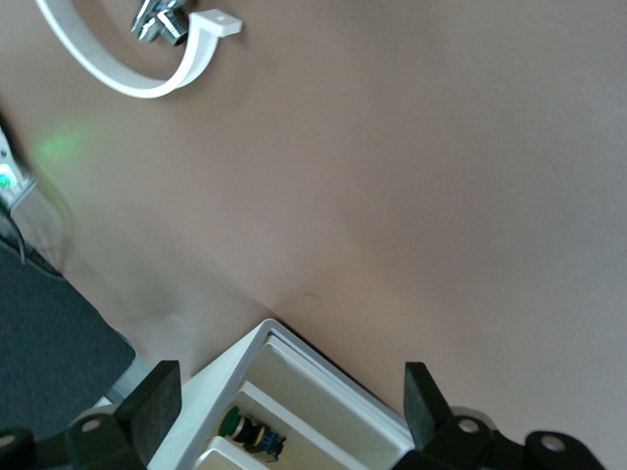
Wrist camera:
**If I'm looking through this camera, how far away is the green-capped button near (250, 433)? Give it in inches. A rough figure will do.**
Approximately 18 inches.

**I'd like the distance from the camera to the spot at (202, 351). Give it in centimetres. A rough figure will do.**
Approximately 63 centimetres.

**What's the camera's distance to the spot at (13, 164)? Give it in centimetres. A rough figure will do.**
Approximately 48 centimetres.

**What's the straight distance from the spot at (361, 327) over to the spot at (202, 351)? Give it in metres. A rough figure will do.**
Approximately 0.33 metres.

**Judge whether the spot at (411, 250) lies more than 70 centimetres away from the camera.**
No.

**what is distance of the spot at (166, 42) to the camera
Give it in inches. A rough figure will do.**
Approximately 12 inches.

